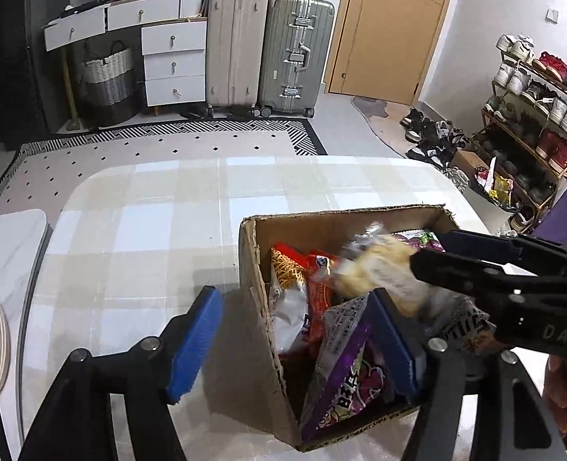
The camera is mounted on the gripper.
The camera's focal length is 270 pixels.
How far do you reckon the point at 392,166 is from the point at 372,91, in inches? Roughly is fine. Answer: 88 in
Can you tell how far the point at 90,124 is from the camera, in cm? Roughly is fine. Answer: 144 cm
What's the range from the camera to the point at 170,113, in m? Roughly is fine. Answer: 1.68 m
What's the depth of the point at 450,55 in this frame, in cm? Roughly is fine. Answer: 186 cm
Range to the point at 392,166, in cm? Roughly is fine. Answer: 53 cm
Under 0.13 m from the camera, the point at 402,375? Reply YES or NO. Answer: YES
